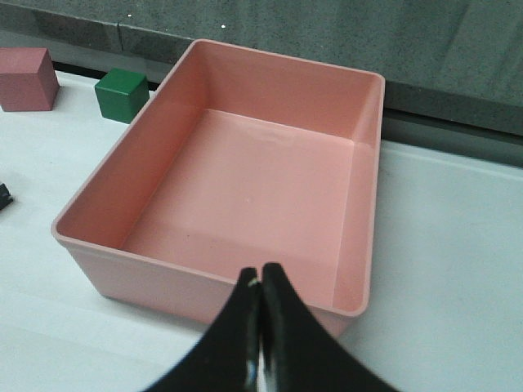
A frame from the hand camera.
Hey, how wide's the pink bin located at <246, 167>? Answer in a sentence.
The width of the pink bin located at <246, 167> is 23.9 cm.
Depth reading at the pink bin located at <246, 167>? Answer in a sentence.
Along the camera's viewing axis, the pink bin located at <246, 167> is 48.9 cm out.
